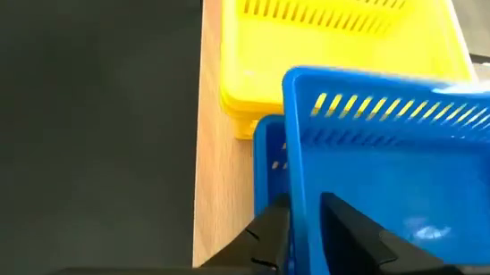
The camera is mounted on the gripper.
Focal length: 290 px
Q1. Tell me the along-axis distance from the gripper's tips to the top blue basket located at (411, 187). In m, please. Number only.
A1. 0.060

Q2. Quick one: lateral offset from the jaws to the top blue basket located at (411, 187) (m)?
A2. 0.064 to the right

